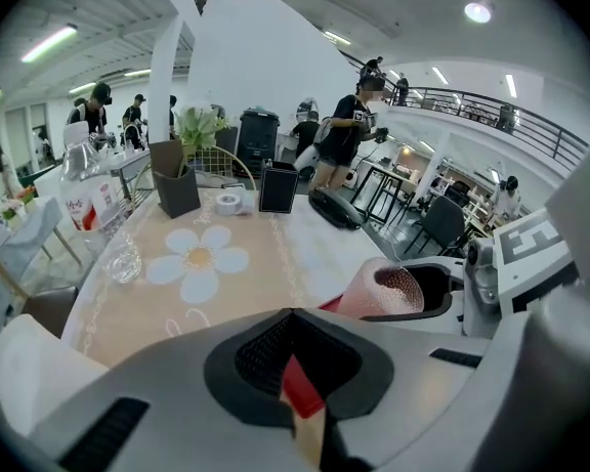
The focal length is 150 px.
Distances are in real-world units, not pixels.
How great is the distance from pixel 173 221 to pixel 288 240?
10.32 inches

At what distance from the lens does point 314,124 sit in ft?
6.930

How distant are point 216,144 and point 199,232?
1039mm

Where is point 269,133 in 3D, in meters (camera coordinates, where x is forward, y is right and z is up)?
(2.027, -0.365, 1.527)

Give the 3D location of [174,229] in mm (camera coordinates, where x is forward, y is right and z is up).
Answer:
(272, -250, 13)

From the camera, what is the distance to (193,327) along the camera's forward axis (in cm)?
15.6

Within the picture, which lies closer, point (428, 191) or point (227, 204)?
point (227, 204)

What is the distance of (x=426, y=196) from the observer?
3.217 m

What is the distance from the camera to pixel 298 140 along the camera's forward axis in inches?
94.57

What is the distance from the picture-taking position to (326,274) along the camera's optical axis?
0.910 ft

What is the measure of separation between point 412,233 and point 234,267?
9.312 ft

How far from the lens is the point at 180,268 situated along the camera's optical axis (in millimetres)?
212

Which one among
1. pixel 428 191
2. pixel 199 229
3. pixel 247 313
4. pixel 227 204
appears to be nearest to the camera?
pixel 247 313

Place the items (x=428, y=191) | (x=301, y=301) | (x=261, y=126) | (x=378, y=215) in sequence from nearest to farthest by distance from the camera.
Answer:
(x=301, y=301)
(x=261, y=126)
(x=378, y=215)
(x=428, y=191)

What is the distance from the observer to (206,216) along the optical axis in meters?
0.327

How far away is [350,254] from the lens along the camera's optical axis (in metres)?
0.340

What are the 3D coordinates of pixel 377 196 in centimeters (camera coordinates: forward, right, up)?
(219.4, 127.4, 61.5)

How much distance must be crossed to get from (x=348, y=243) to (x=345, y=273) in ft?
0.344

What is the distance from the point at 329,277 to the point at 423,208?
4.226 meters

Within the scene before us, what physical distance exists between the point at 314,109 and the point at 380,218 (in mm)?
2361

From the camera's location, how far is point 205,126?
294 mm

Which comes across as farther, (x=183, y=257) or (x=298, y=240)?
(x=298, y=240)
